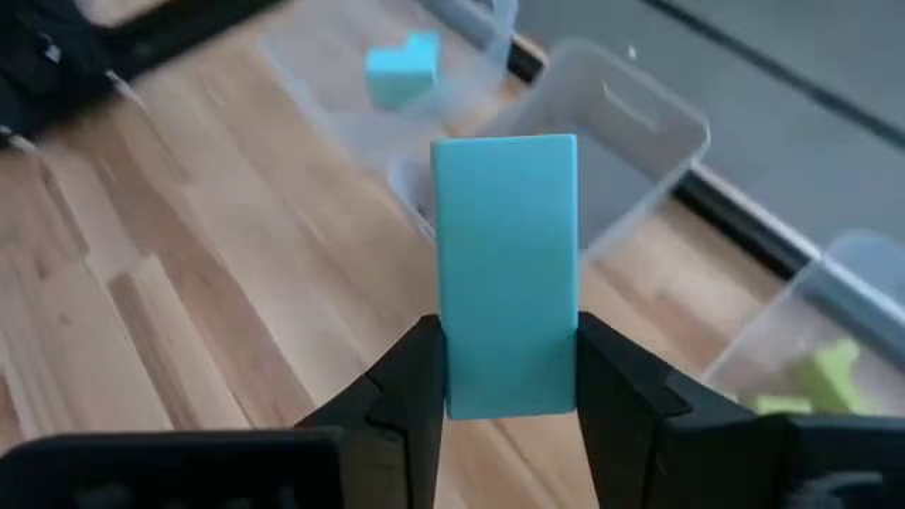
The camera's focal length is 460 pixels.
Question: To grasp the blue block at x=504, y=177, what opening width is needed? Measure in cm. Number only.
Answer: 2.9

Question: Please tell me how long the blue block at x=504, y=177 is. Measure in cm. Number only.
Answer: 5.9

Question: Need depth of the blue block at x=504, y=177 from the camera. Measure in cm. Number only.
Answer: 9.5

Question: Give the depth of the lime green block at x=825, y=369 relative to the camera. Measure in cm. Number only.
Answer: 28.1

